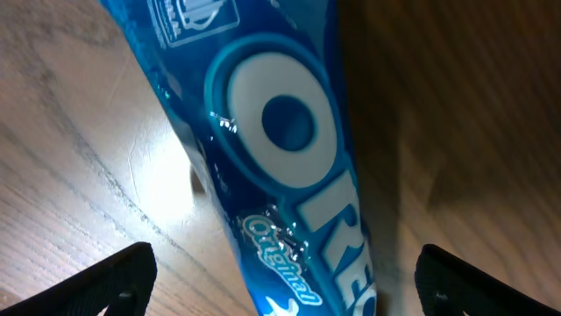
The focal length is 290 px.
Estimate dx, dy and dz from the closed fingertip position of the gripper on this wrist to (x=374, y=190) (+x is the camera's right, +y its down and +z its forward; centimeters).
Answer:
(3.6, -2.2, 1.4)

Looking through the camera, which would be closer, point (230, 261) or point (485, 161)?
point (485, 161)

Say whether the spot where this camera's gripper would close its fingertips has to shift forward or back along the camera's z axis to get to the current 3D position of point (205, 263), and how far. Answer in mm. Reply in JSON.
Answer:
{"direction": "forward", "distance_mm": 35}

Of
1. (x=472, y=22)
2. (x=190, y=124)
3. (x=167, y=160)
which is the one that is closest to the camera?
(x=190, y=124)

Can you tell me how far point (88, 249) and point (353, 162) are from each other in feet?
0.421

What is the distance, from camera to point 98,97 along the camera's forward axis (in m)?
0.098

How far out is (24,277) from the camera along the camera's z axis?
0.458ft

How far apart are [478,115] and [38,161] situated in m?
0.163

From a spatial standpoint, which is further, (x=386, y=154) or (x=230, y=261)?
(x=230, y=261)

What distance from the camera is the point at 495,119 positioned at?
0.095m

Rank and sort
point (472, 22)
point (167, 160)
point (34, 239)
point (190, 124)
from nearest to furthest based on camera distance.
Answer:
point (190, 124) < point (472, 22) < point (167, 160) < point (34, 239)

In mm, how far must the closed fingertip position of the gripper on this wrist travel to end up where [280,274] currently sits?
20

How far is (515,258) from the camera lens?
121 millimetres

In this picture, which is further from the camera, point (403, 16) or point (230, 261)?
point (230, 261)

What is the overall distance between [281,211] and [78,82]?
0.279 feet

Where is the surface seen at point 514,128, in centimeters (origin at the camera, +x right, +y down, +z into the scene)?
(8.0, -1.0, 9.6)

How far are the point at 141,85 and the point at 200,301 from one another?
10.7cm

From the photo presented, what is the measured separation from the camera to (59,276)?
13.8 cm

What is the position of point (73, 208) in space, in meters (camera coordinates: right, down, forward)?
(-0.089, 0.021, 0.119)

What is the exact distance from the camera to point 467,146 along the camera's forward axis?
0.100m

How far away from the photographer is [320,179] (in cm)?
6.3

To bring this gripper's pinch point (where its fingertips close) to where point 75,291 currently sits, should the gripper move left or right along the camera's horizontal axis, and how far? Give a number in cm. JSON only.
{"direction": "left", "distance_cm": 4.7}

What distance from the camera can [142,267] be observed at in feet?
0.307

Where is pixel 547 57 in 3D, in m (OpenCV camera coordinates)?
(0.081, -0.031, 0.086)

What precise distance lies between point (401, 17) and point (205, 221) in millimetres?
102

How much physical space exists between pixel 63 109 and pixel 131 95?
1.06 inches

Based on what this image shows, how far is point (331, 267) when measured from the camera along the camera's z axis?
71mm
